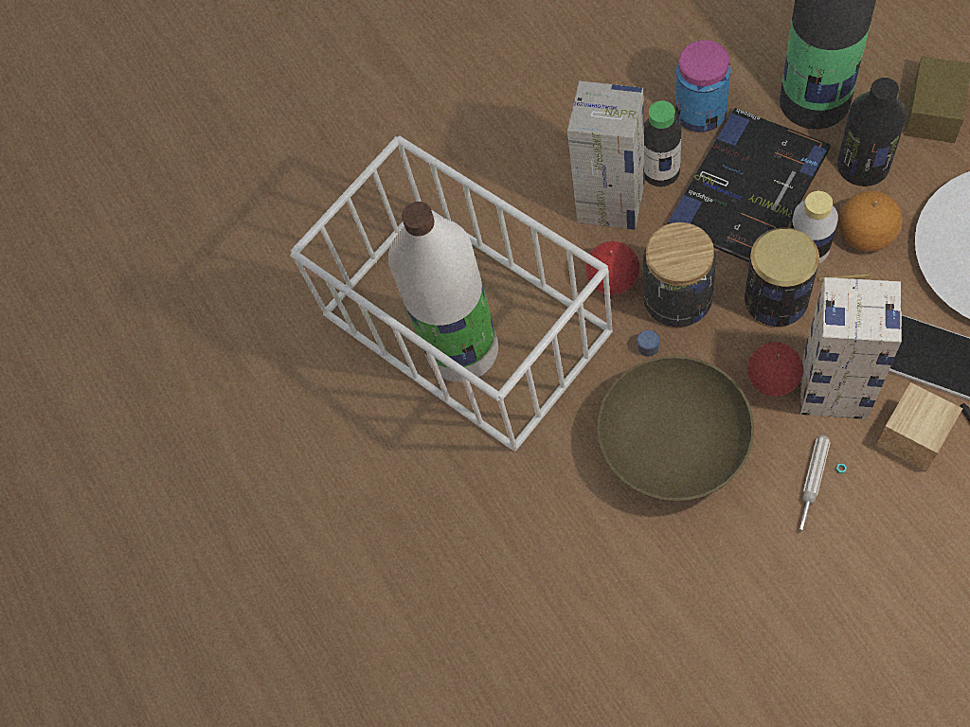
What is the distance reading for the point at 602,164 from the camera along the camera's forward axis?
1.383 metres

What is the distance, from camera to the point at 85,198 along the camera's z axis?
1.627m

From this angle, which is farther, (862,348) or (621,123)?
(621,123)

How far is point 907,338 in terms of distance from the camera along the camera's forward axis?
1392 mm

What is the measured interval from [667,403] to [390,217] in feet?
1.338

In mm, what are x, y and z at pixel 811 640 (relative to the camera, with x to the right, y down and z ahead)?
(342, 290, 1277)

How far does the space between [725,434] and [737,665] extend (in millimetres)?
255

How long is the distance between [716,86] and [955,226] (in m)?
0.328

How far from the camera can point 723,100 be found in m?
1.499

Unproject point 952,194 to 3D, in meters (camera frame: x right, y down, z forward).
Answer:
(0.556, -0.201, 1.450)

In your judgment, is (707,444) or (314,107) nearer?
(707,444)

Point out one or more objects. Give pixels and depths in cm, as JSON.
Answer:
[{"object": "block", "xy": [938, 99], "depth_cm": 146.8}]

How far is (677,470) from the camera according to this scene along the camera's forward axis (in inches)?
53.76

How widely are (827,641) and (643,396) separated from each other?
1.090 ft

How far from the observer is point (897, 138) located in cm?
141.2

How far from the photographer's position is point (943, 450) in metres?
1.342

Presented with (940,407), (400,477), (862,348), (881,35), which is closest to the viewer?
(862,348)

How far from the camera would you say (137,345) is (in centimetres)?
152.5
